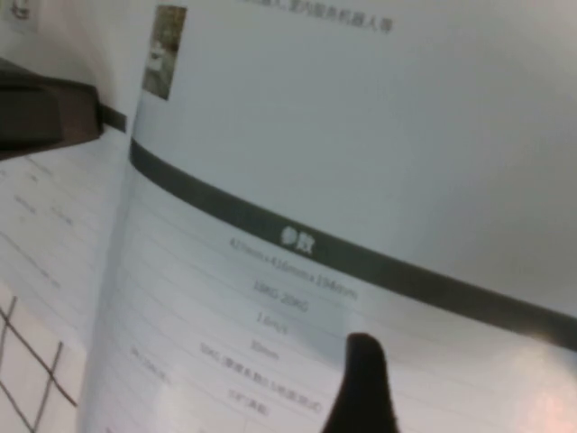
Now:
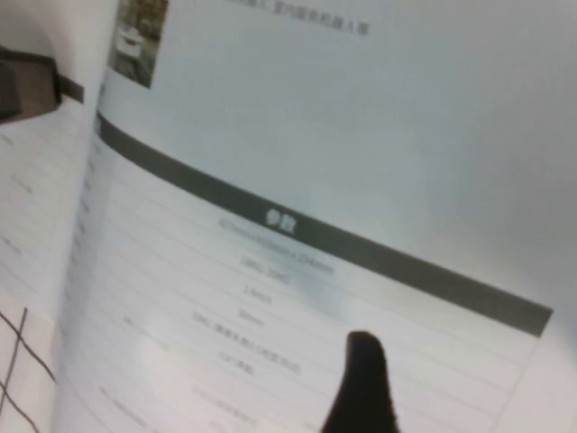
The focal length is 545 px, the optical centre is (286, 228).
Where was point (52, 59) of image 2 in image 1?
[94, 87]
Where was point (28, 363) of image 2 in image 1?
[60, 405]
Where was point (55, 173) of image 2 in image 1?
[95, 203]
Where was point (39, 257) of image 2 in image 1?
[76, 290]
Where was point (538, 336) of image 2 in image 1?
out of view
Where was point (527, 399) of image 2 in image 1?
out of view
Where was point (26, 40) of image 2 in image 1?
[68, 72]
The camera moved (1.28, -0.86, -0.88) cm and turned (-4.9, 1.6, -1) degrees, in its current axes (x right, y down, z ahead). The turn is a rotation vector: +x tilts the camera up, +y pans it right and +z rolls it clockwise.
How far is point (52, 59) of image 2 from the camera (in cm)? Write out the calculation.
Same point in image 1: (94, 87)
Lens distortion: small
Corrected for the turn = (94, 87) rotated by (4.9, -1.6, 1) degrees = (74, 31)
Disparity in y = 31 - 59 = -28 px
Pixels from centre = 31 - 228 = -197 px
Depth = (focal length * move down - pixels from centre * move ahead) / disparity = (545 * (-0.86) - (-197) * (-0.88)) / (-28) = (-468.7 - 173.36) / (-28) = -642.06 / (-28) = 22.9 cm
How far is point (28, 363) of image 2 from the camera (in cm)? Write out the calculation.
Same point in image 1: (60, 405)
Lens distortion: small
Corrected for the turn = (60, 405) rotated by (4.9, -1.6, 1) degrees = (45, 353)
Disparity in x = 45 - 28 = 17 px
Pixels from centre = 45 - 286 = -241 px
Depth = (focal length * move right - pixels from centre * move ahead) / disparity = (545 * 1.28 - (-241) * (-0.88)) / 17 = (697.6 - 212.08) / 17 = 485.52 / 17 = 28.6 cm
